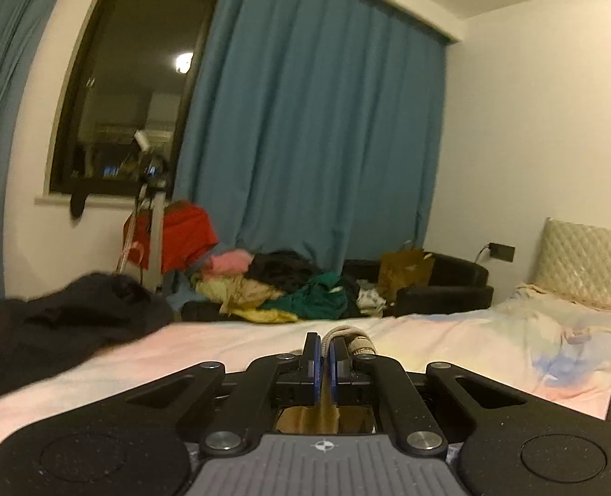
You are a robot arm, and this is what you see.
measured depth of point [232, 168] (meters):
1.65
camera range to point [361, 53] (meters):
1.84
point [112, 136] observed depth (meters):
1.60
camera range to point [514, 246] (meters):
1.64
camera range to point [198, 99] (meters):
1.50
